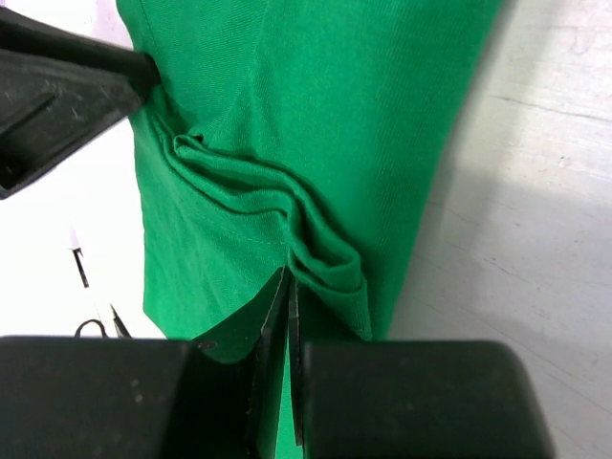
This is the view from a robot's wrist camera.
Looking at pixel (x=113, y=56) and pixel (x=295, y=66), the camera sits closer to pixel (x=295, y=66).
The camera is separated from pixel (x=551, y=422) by 91 mm.
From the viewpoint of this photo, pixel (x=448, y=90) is 80 mm away.
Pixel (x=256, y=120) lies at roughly 126 mm from the camera.
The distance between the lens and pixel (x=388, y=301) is 113 mm.
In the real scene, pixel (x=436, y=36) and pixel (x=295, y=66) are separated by 44 mm, point to point.
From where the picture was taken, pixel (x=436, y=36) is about 75 mm away.
